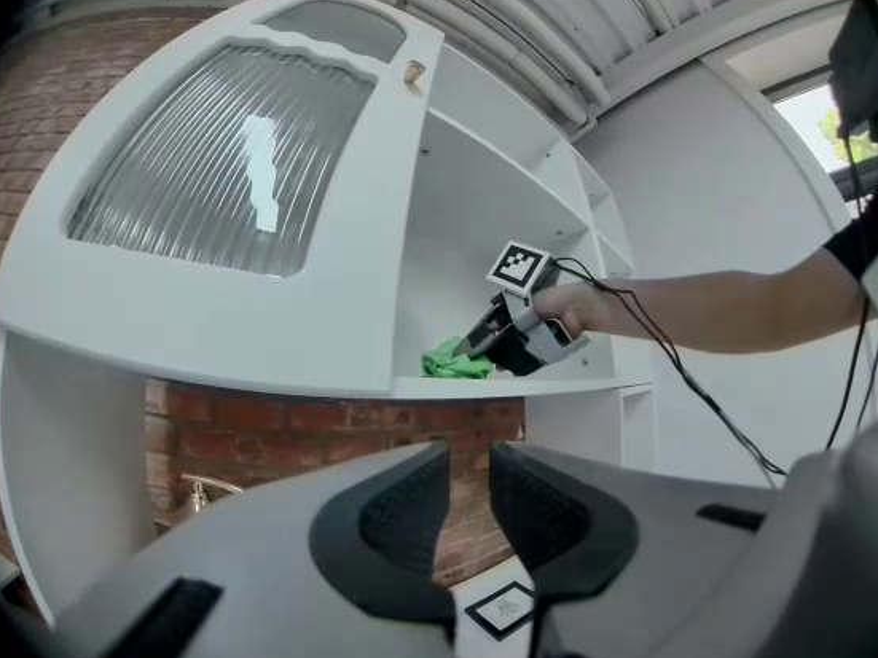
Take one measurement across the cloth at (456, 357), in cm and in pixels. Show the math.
Physical size ≈ 9.7 cm
Edges: (421, 357), (485, 357)
Apparent size = 485 − 421 = 64 px
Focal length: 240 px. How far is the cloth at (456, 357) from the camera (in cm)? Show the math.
Depth = focal length × physical size / apparent size = 240 × 9.7 / 64 = 36.4 cm
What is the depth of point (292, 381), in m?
0.10
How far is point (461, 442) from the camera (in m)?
0.52
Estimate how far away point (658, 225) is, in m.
0.85
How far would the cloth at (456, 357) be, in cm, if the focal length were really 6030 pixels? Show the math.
Depth = focal length × physical size / apparent size = 6030 × 9.7 / 64 = 913.9 cm
